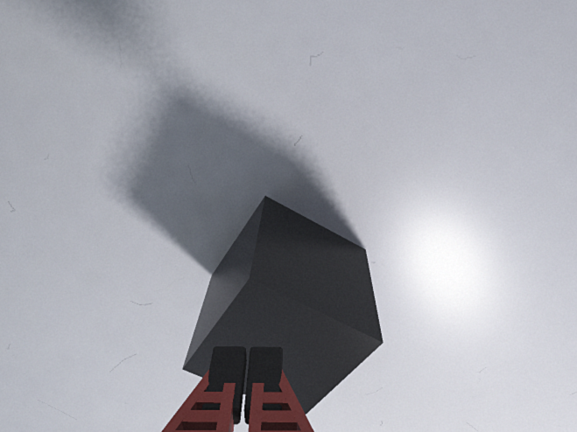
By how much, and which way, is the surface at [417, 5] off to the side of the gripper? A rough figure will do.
Right 6 cm
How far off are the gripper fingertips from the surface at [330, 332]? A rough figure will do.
4 cm
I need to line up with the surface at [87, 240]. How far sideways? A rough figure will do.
Left 8 cm
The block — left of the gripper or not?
No
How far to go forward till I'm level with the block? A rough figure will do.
2 cm
